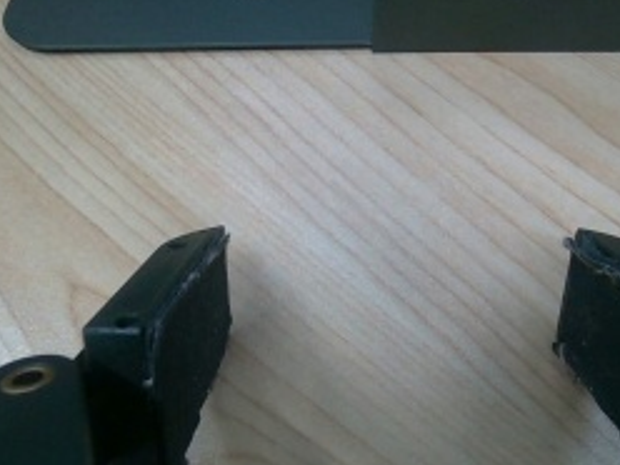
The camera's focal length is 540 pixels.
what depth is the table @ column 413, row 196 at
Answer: 12.2 cm
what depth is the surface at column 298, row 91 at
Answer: 14.0 cm
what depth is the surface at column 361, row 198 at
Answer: 12.2 cm
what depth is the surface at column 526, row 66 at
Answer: 14.0 cm
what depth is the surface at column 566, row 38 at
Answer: 13.9 cm
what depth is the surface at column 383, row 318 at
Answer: 10.8 cm
